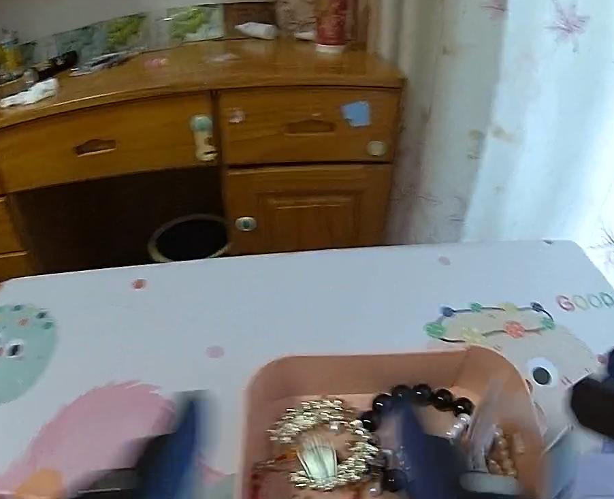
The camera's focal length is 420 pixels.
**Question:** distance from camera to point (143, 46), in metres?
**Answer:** Its depth is about 1.080 m.

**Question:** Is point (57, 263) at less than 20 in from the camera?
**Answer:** no

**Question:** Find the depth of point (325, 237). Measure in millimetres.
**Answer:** That's 917 mm.

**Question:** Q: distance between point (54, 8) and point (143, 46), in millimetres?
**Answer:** Around 331 mm.

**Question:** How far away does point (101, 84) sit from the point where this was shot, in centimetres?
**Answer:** Depth: 73.4 cm.

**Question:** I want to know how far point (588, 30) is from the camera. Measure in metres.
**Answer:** Looks like 0.346 m.

